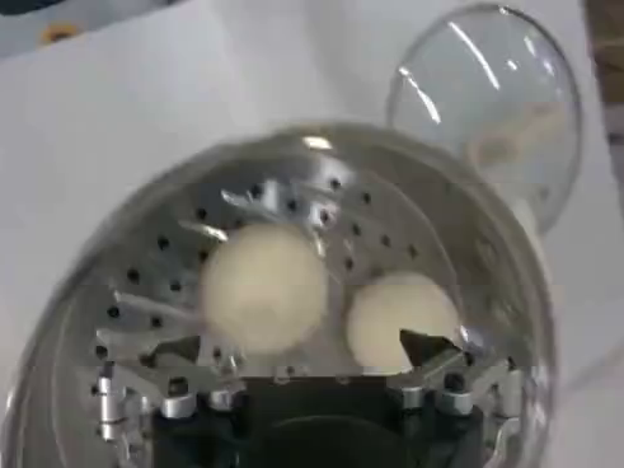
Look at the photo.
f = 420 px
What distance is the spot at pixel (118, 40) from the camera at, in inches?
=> Along the camera's viewing axis, the spot at pixel (118, 40) is 14.3 in out.
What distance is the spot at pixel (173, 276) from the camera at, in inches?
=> Along the camera's viewing axis, the spot at pixel (173, 276) is 9.6 in out.
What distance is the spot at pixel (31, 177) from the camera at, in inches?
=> Along the camera's viewing axis, the spot at pixel (31, 177) is 13.2 in out.
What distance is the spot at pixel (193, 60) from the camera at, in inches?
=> Along the camera's viewing axis, the spot at pixel (193, 60) is 15.3 in out.
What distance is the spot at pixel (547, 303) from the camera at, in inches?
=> Along the camera's viewing axis, the spot at pixel (547, 303) is 10.4 in out.
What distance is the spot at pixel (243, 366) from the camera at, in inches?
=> Along the camera's viewing axis, the spot at pixel (243, 366) is 10.5 in out.
